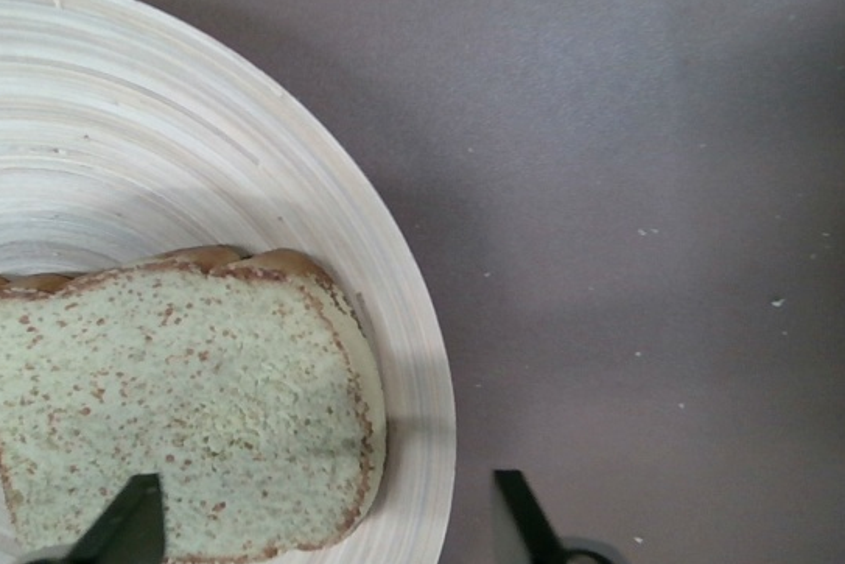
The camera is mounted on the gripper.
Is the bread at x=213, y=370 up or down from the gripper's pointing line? up
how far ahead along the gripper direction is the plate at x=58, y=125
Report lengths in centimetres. 4.9 cm
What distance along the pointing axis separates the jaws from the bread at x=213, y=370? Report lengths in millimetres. 36 mm
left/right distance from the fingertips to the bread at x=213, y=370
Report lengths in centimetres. left: 3.9 cm
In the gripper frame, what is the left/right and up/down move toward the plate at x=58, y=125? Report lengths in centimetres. left: 9.2 cm and up: 10.2 cm
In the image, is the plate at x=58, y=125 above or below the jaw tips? above
